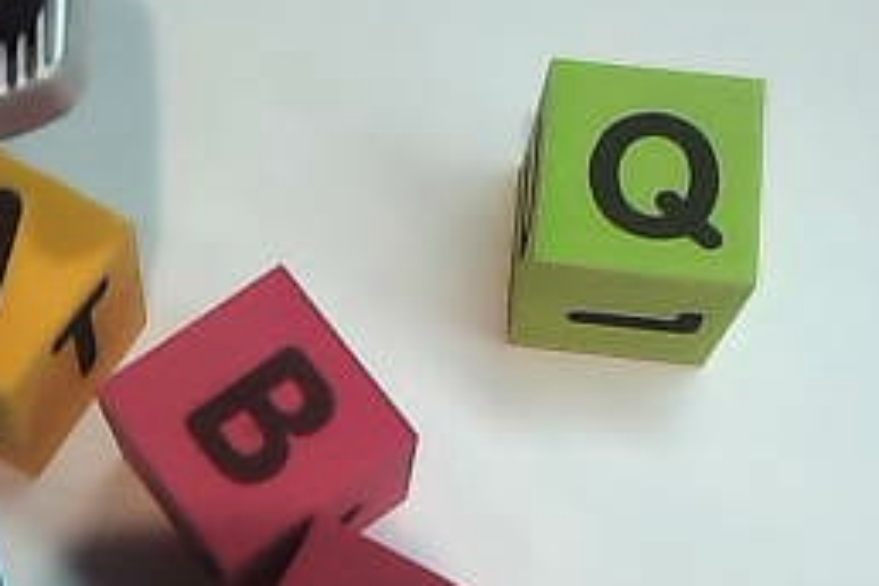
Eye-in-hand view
From where this photo was taken, how far away is the lime-green cube, in inches?
13.5in

Determine the physical width of the lime-green cube. I need it in inches.
2.1in

